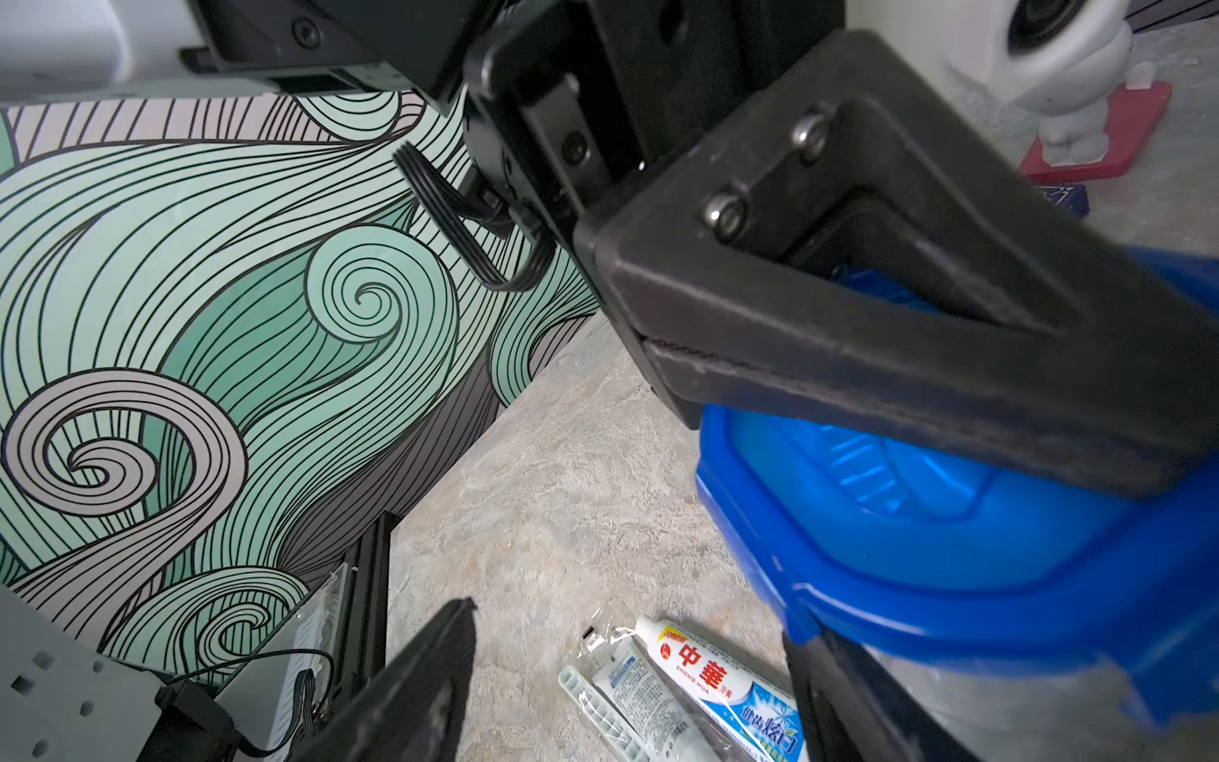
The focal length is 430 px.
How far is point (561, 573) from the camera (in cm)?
30.8
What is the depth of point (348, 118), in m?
0.434
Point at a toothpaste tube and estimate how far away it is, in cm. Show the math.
Location: (743, 702)
Opposite edges: (704, 710), (744, 668)
Size in pixels = sqrt((744 - 704)**2 + (710 - 668)**2) = 58 px
True size ~ 2.5 cm
Depth = focal length * true size / size in pixels = 430 * 2.5 / 58 = 18.5 cm
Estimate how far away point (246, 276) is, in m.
0.432
